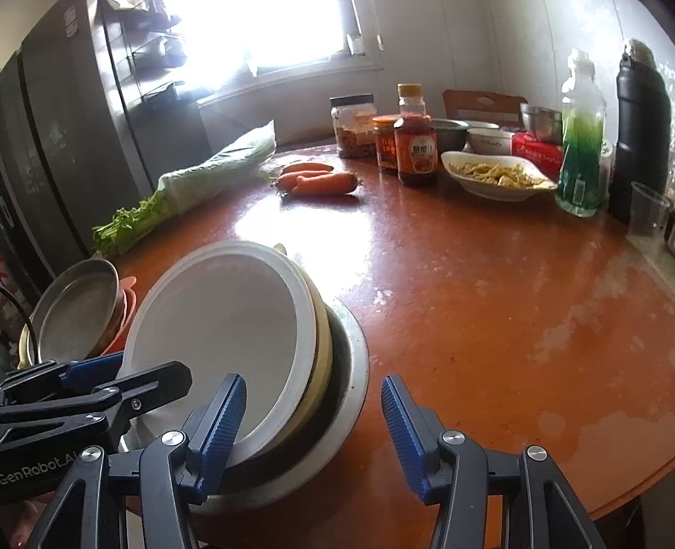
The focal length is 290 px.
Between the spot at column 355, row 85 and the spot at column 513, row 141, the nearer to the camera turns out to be the spot at column 513, row 141.
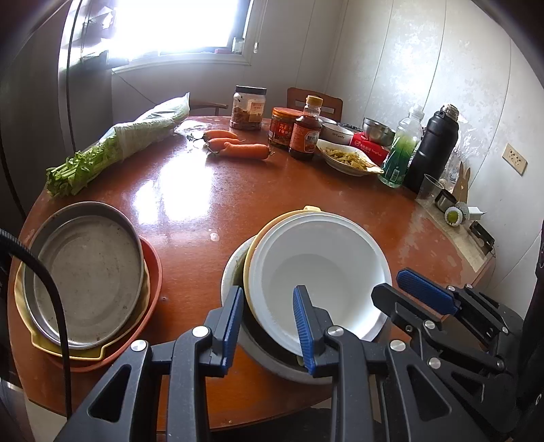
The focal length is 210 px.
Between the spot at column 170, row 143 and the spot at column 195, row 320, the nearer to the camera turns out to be the spot at column 195, row 320.
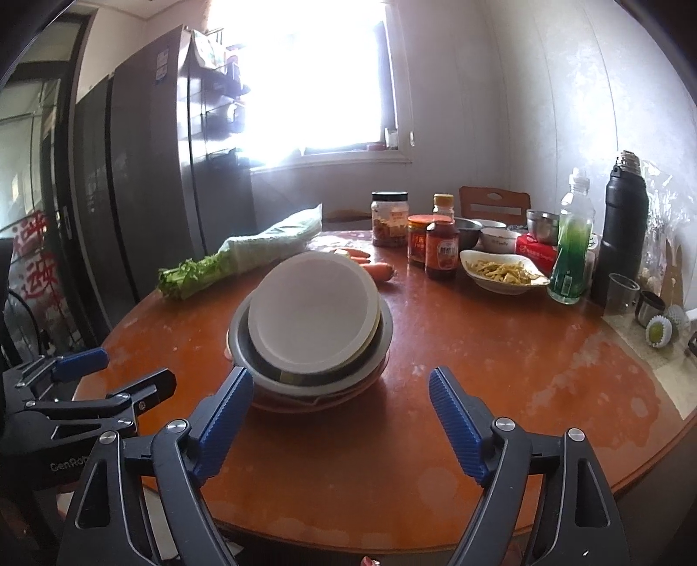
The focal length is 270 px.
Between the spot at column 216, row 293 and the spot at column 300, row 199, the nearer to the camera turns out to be the spot at column 216, row 293.
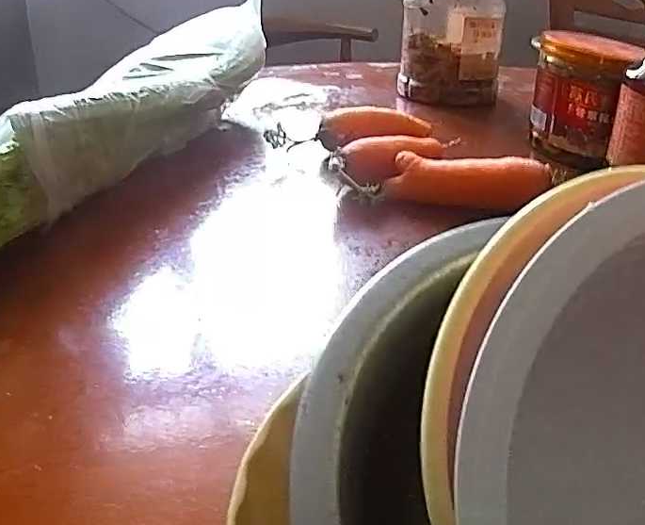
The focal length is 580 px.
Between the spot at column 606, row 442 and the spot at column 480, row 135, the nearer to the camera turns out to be the spot at column 606, row 442.
